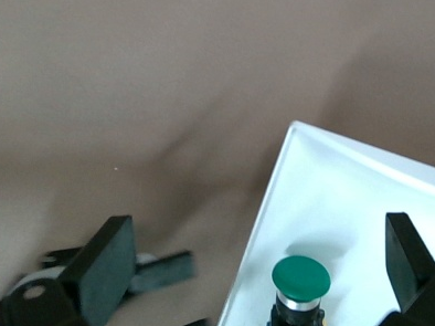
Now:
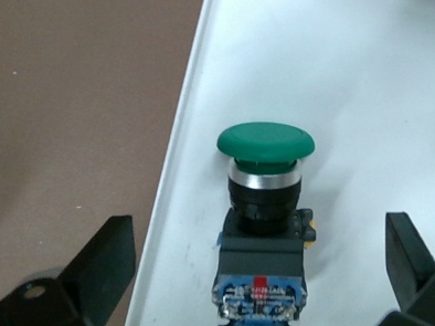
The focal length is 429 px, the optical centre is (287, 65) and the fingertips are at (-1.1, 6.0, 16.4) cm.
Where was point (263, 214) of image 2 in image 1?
[297, 322]
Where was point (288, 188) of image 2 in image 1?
[312, 310]
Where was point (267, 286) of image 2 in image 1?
out of view
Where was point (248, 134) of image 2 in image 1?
[291, 272]
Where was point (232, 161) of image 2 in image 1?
[279, 290]
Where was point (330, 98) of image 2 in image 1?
[341, 245]
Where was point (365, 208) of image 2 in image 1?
[358, 310]
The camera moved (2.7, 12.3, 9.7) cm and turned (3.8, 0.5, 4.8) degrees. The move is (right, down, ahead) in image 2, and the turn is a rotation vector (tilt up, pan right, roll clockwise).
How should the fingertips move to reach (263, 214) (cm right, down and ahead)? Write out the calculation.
In image 1: (297, 322)
Lens distortion: small
Corrected for the turn = (297, 322) rotated by (-3.8, -0.5, -4.8) degrees = (317, 360)
Disparity in y = 360 - 214 = 146 px
Pixels from centre = 360 - 65 = 295 px
Depth = (focal length · move down - pixels from centre · move ahead) / disparity = (429 · 12.3 - 295 · 9.7) / 146 = (5276.7 - 2861.5) / 146 = 2415.2 / 146 = 16.5 cm
Right of the camera = (x - centre x) · depth / focal length = (263 - 287) · 16.5 / 429 = -0.9 cm
Down from the camera = (y - centre y) · depth / focal length = (214 - 65) · 16.5 / 429 = 5.7 cm
Offset = (right, down, depth) - fingertips = (-0.9, 5.7, 16.5) - (-1.1, 6.0, 16.4) = (0.2, -0.3, 0.1) cm
Between the fingers? yes
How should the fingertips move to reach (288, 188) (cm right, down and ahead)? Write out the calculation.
In image 1: (312, 310)
Lens distortion: small
Corrected for the turn = (312, 310) rotated by (-3.8, -0.5, -4.8) degrees = (332, 346)
Disparity in y = 346 - 188 = 158 px
Pixels from centre = 346 - 65 = 281 px
Depth = (focal length · move down - pixels from centre · move ahead) / disparity = (429 · 12.3 - 281 · 9.7) / 158 = (5276.7 - 2725.7) / 158 = 2551 / 158 = 16.1 cm
Right of the camera = (x - centre x) · depth / focal length = (288 - 287) · 16.1 / 429 = 0.0 cm
Down from the camera = (y - centre y) · depth / focal length = (188 - 65) · 16.1 / 429 = 4.6 cm
Offset = (right, down, depth) - fingertips = (0.0, 4.6, 16.1) - (-1.1, 6.0, 16.4) = (1.1, -1.4, -0.3) cm
Between the fingers? maybe
